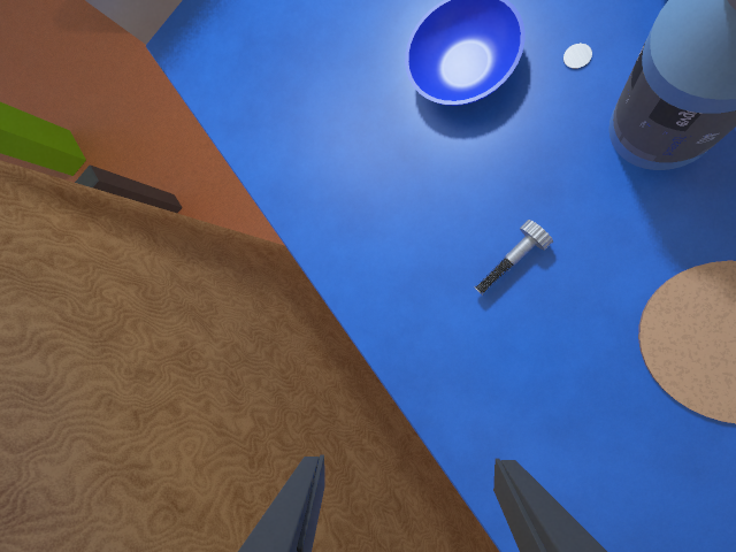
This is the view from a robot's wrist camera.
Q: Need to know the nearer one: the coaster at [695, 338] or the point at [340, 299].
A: coaster at [695, 338]
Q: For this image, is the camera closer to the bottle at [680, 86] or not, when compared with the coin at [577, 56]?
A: yes
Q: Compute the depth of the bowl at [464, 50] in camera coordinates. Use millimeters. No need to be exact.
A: 337
